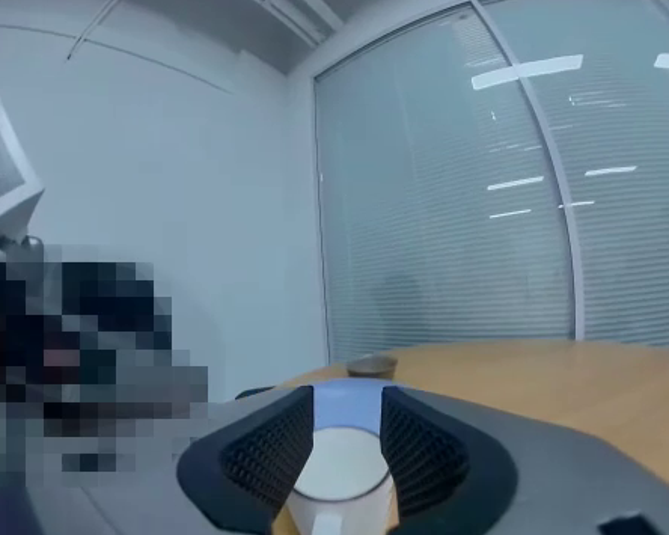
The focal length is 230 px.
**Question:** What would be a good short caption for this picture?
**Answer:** Gripper over a white mug in an office

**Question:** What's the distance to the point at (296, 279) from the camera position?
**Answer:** about 121.5 cm

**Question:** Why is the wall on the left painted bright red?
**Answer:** The wall on the left isn't red; it is a pale bluish white.

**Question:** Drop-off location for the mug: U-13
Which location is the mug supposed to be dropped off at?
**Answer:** The mug should be dropped off at location U-13.

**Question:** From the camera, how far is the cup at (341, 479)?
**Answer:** about 18.7 cm

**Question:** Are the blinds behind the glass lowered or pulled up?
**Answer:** The blinds are lowered, covering the glass with thin horizontal slats.

